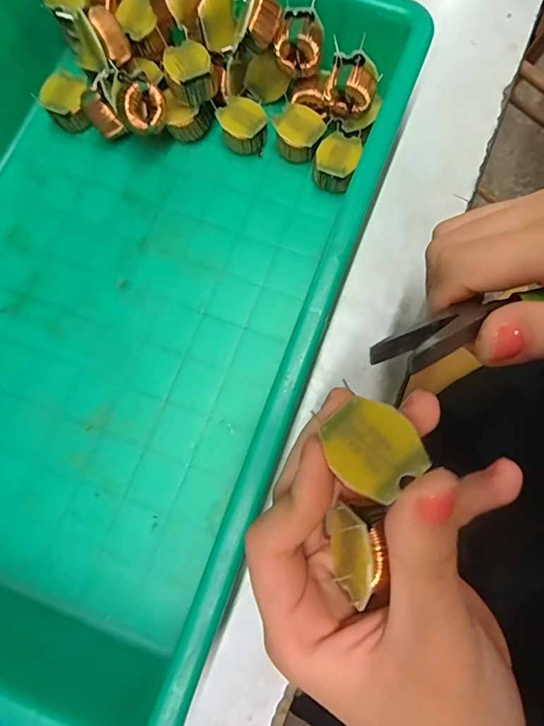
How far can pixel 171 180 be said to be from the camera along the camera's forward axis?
26.2 centimetres

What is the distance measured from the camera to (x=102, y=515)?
0.218 m

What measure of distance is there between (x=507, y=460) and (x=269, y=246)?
0.594ft

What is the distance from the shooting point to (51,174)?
10.34 inches

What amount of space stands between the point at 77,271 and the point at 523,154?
1282 mm

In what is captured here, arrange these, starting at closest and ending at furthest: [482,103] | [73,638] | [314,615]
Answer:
[314,615] → [73,638] → [482,103]

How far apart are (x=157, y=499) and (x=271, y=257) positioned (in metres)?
0.154

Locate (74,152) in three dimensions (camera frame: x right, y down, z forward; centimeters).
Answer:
(-12.8, -13.7, 26.7)

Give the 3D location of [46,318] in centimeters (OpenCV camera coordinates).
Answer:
(-13.3, -2.6, 24.3)

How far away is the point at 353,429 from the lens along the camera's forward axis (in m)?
0.124

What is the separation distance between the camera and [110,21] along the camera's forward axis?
232 millimetres

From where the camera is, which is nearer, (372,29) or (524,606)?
(524,606)

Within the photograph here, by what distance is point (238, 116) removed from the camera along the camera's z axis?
0.827ft

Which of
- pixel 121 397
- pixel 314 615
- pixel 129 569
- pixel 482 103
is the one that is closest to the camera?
pixel 314 615

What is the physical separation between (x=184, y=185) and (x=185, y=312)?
8.5cm

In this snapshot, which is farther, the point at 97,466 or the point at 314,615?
the point at 97,466

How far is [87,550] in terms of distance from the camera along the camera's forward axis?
213 mm

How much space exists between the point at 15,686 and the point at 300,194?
0.275 meters

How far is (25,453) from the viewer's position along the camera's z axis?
0.748 ft

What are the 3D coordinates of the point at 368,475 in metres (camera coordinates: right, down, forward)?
(0.027, 0.032, 0.116)

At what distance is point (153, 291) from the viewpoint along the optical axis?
247 mm

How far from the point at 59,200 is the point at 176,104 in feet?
0.306
